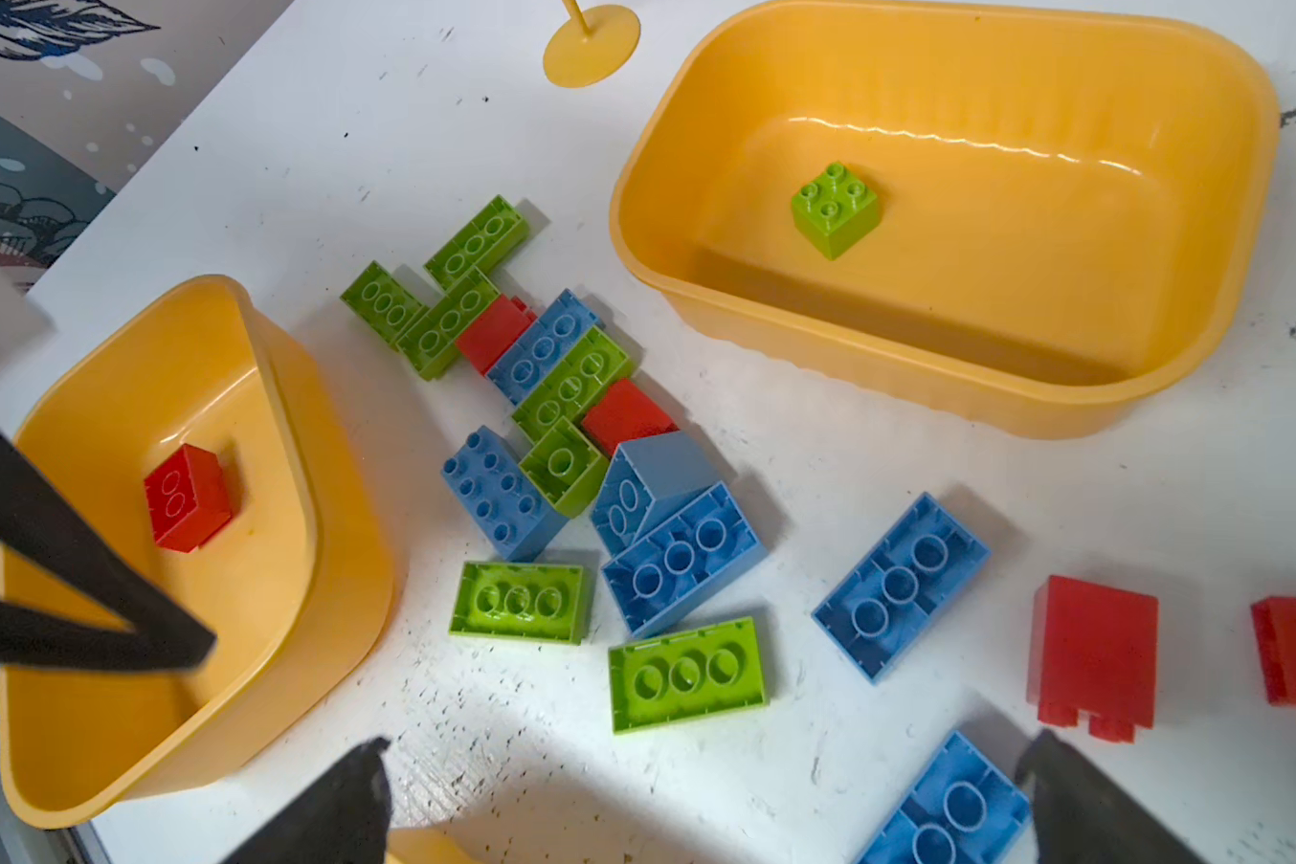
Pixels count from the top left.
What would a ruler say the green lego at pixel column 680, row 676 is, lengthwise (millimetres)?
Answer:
64 millimeters
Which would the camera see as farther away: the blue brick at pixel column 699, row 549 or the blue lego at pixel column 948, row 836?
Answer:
The blue brick
